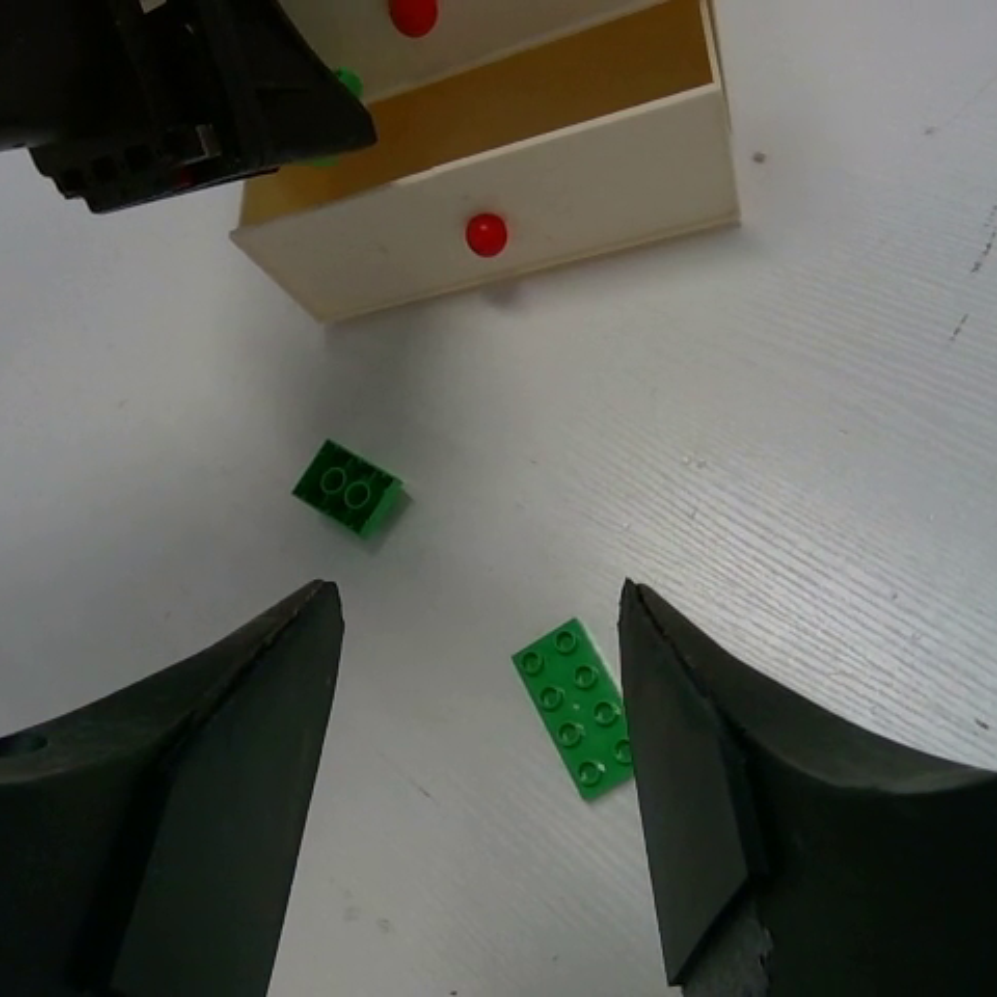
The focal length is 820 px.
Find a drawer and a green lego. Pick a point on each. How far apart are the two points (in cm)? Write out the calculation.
Drawer: at (607, 156), depth ≈ 33.4 cm
Green lego: at (561, 669), depth ≈ 32.7 cm
Difference across the image ≈ 21.1 cm
Depth difference = 33.4 - 32.7 = 0.7 cm
Total distance = √(difference across the image² + depth difference²) = √(21.1² + 0.7²) = 21.1 cm
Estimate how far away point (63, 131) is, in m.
0.246
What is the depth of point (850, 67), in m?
0.383
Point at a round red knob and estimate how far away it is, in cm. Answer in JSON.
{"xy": [487, 229], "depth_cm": 36.6}
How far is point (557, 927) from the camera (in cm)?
30.0
